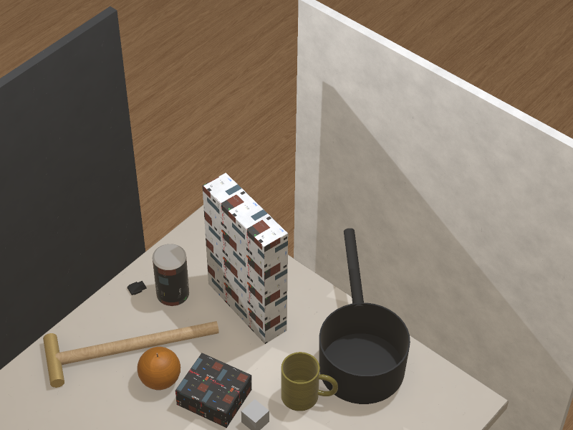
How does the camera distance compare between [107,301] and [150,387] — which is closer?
[150,387]

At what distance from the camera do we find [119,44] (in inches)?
100.87

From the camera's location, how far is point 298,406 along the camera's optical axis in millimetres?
2317

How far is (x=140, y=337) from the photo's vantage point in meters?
2.407

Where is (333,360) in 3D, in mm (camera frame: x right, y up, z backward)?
(90, -280, -2401)

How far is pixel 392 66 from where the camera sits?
2499mm

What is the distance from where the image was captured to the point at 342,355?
7.901 feet

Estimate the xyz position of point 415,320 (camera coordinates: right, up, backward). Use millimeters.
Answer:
(308, -253, -2985)

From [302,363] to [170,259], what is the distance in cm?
32.8

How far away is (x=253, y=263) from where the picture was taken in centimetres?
228.8

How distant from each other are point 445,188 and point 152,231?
4.639 feet

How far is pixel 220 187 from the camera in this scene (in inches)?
90.86

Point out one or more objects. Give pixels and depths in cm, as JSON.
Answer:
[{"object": "hammer", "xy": [115, 347], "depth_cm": 239.3}]

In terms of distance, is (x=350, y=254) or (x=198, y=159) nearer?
(x=350, y=254)

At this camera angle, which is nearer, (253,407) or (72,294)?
(253,407)

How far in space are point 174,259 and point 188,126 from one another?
1.750m

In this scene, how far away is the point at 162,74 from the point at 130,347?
203.4cm

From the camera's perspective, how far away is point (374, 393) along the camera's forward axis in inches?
91.08
